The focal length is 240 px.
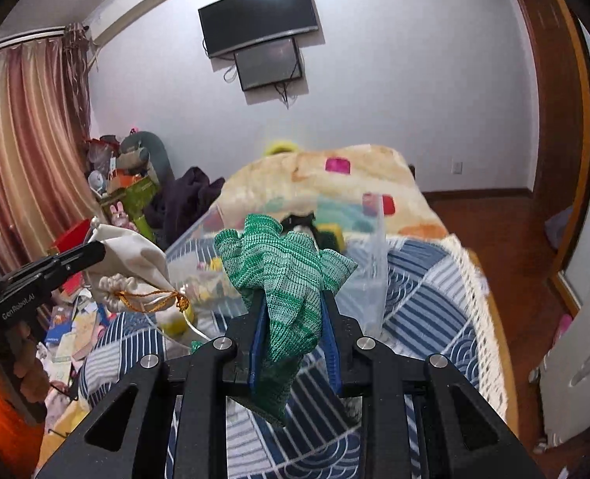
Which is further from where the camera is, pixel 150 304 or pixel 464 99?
pixel 464 99

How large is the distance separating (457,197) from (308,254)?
193.1cm

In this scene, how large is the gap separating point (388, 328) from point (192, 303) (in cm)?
23.1

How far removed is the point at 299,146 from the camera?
1538 mm

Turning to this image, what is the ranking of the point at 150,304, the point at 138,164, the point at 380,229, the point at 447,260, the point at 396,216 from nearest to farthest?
the point at 150,304 < the point at 380,229 < the point at 447,260 < the point at 396,216 < the point at 138,164

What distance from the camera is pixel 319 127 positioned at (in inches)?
56.93

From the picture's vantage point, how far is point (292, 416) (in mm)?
158

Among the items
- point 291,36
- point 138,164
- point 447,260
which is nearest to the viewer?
point 447,260

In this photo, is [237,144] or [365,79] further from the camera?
[237,144]

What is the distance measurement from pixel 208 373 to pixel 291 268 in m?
0.063

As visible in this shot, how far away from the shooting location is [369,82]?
4.026 ft

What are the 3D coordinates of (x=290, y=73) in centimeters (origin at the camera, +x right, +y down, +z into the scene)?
(-2.5, -99.5, 119.9)

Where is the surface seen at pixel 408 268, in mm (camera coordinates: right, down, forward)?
(137, 35, 268)

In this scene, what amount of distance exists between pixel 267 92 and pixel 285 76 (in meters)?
0.184

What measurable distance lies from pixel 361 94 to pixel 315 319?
1563mm

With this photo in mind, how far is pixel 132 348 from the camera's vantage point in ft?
0.770

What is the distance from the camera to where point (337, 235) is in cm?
30.3

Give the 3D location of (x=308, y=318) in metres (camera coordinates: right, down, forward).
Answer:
(0.006, 0.035, 0.104)

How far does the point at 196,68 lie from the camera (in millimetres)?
1259

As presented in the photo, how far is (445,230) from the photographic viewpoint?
46.2 centimetres

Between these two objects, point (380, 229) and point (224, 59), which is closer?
point (380, 229)

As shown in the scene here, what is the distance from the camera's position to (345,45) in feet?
3.619

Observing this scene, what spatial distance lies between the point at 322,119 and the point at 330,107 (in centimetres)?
10.0
